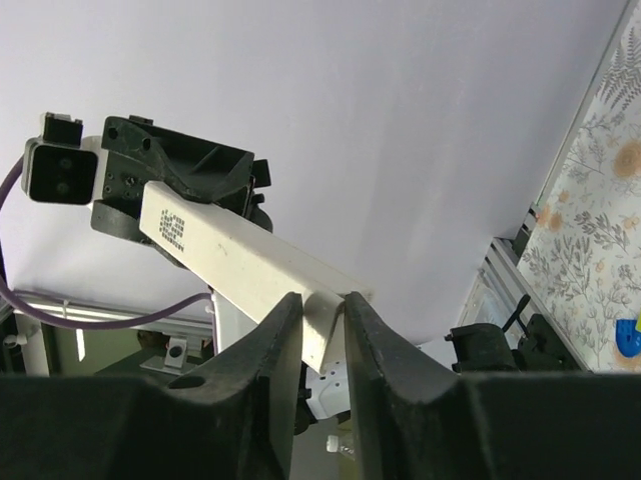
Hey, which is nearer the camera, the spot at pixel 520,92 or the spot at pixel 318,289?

The spot at pixel 318,289

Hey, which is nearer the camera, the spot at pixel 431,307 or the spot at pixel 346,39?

The spot at pixel 346,39

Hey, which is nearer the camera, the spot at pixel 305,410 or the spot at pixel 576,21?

The spot at pixel 305,410

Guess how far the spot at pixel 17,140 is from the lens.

Approx. 71.9 centimetres

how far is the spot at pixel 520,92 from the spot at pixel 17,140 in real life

Approx. 82.2 centimetres

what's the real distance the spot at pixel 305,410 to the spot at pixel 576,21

Approx. 67.1 centimetres

